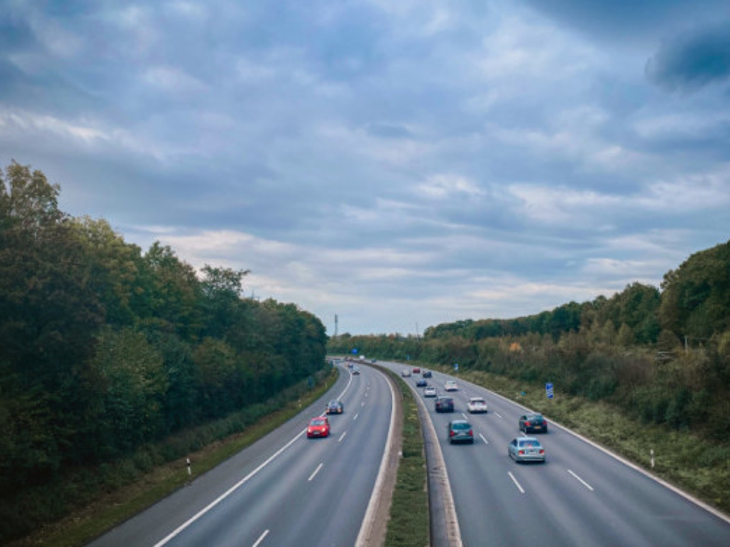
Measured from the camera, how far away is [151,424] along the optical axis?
35131 mm

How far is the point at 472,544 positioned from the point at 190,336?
4746 centimetres

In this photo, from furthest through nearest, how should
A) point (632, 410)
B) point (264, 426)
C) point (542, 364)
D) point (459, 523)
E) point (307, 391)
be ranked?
point (307, 391) > point (542, 364) > point (264, 426) > point (632, 410) > point (459, 523)

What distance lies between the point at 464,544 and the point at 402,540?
177 centimetres

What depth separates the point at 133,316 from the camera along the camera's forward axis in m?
43.6

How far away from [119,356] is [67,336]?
24.7 ft

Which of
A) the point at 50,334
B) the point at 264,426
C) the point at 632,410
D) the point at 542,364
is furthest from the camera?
the point at 542,364

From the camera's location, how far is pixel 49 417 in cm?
2415

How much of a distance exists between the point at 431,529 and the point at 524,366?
5557 cm

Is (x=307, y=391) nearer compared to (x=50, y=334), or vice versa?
(x=50, y=334)

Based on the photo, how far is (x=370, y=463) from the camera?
89.3ft

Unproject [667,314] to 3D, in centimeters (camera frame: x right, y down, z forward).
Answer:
(4090, 557, 6720)

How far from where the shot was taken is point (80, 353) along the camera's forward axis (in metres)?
25.5

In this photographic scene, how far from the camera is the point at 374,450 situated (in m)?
31.3

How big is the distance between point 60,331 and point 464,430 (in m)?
22.8

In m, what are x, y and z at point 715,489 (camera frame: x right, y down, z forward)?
(12.92, 7.95, 18.26)

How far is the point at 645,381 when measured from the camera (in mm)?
34135

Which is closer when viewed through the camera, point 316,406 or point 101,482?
point 101,482

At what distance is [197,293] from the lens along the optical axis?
61.5 meters

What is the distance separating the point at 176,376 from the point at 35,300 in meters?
17.2

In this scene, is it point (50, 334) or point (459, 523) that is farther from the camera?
point (50, 334)

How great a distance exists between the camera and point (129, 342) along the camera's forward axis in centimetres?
3409

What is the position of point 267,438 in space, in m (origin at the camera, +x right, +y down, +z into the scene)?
(-7.20, 12.29, 38.60)
